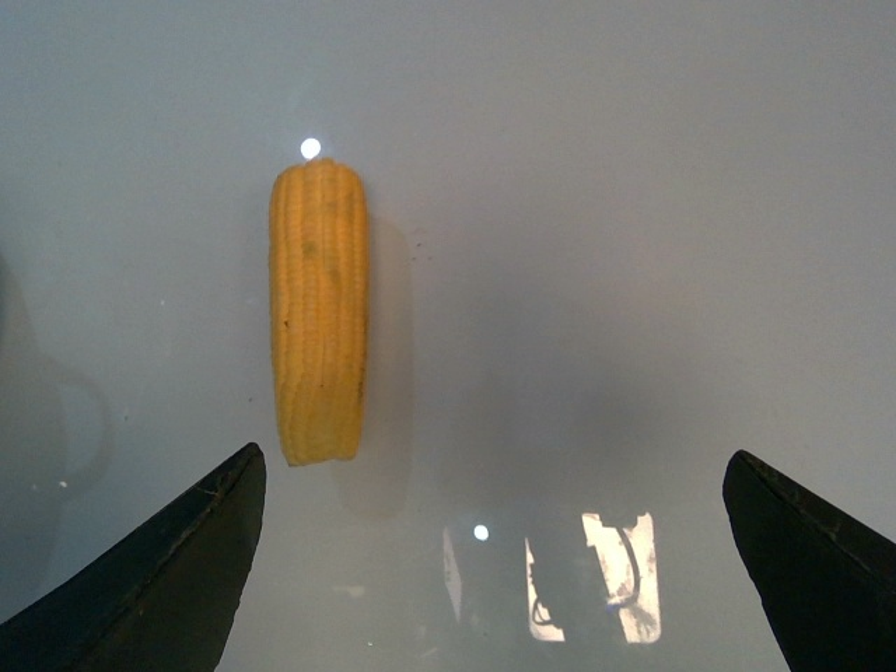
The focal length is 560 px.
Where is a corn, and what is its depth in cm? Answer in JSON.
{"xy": [318, 210], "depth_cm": 27.8}
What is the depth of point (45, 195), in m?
0.366
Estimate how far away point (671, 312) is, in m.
0.295
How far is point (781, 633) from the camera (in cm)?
8.6
